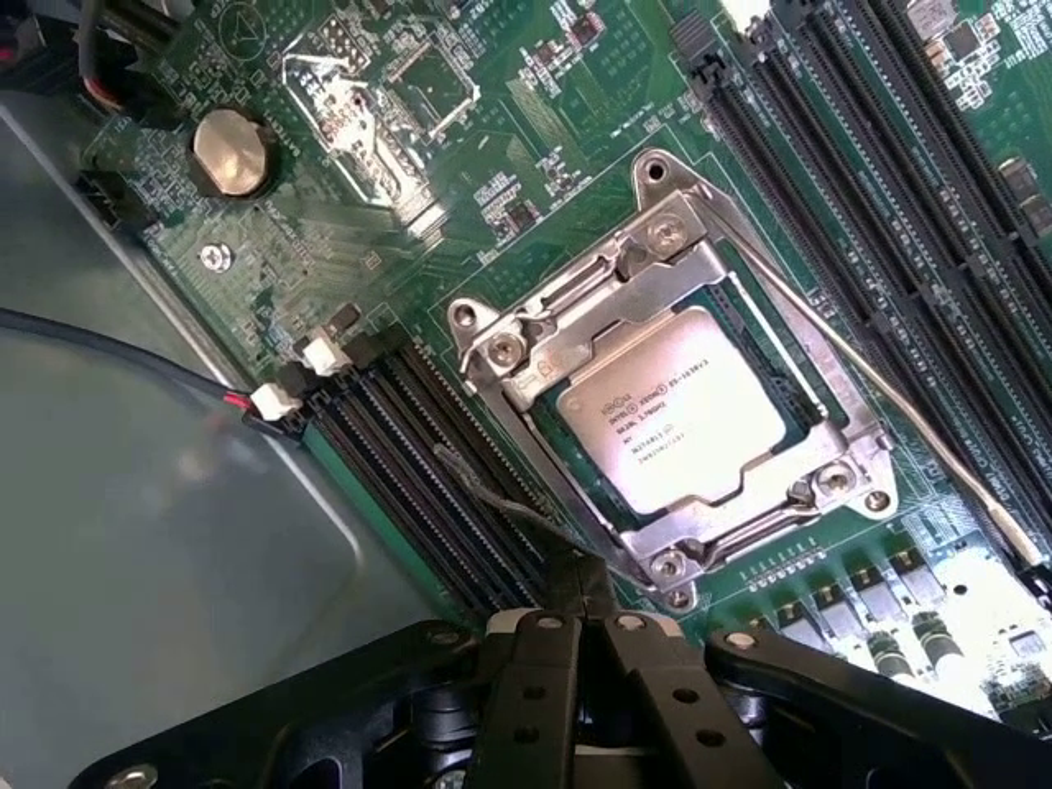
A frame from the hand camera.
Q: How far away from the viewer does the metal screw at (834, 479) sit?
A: 0.152 m
